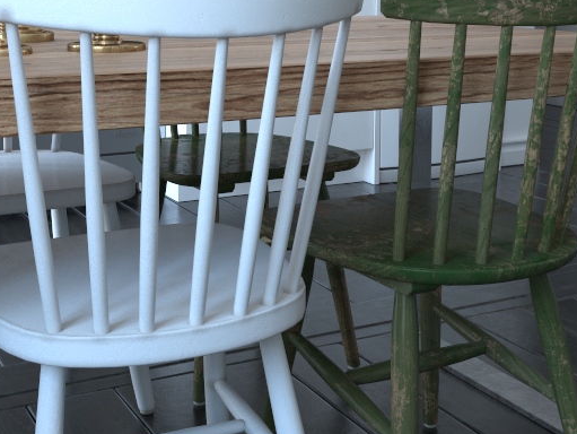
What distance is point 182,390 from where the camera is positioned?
2.05 meters

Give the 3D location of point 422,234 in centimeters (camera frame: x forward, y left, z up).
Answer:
(150, -20, -2)

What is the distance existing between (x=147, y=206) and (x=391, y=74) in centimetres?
38

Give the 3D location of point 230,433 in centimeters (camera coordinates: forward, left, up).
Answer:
(144, 8, -29)

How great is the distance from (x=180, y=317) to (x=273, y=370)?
0.18 meters

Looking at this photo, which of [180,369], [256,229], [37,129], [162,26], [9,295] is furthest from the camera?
[180,369]

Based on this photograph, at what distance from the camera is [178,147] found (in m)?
2.17

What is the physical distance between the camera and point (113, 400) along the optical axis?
200 centimetres

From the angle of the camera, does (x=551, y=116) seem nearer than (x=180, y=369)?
No

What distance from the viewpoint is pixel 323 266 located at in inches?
113

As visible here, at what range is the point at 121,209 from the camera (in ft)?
11.4

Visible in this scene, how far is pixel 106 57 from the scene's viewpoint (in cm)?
131

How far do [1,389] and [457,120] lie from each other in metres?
1.19

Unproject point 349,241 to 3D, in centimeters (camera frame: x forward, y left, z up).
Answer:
(146, -9, -3)

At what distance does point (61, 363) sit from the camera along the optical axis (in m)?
1.10

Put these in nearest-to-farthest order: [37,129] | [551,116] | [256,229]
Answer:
[37,129] < [256,229] < [551,116]

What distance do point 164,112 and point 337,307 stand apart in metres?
1.09

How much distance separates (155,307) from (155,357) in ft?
0.17

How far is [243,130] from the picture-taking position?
2.33 meters

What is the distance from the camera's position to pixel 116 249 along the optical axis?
55.7 inches

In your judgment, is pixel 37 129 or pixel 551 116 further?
pixel 551 116

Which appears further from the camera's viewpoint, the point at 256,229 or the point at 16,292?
the point at 16,292

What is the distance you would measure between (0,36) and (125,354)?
51cm
